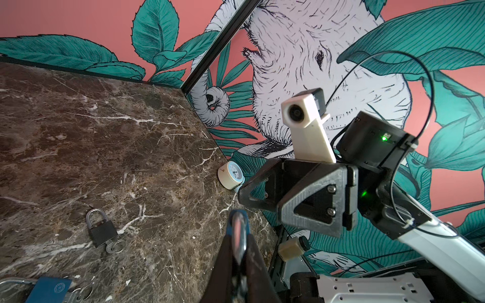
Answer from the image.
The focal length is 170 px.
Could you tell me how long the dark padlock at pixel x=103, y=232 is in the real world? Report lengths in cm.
Roughly 6.1 centimetres at its longest.
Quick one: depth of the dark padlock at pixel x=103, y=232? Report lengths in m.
It's roughly 0.285 metres from the lens.
